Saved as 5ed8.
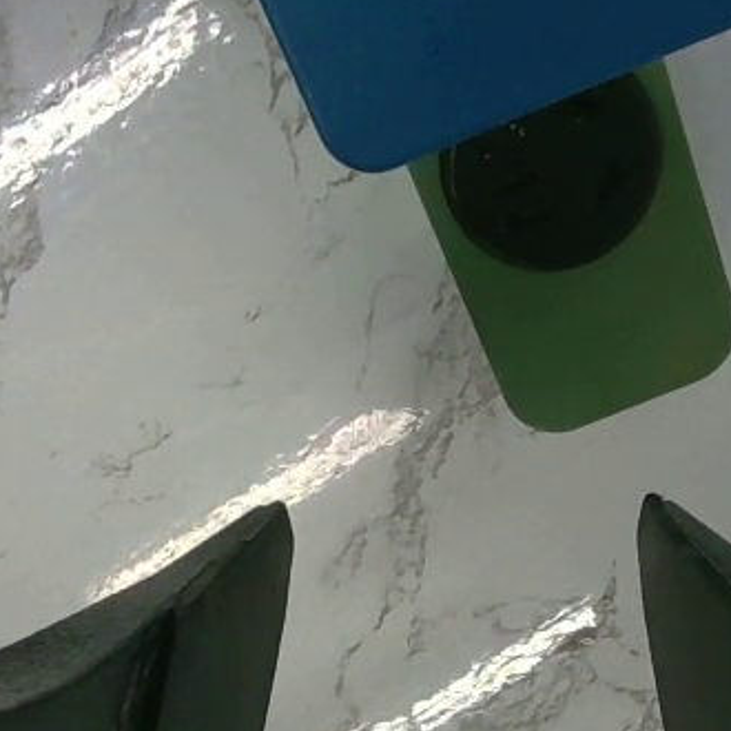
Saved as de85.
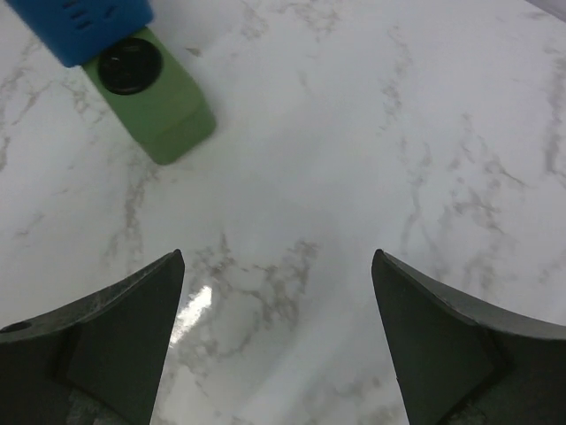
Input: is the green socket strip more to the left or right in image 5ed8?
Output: right
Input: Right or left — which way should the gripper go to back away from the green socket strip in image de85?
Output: right
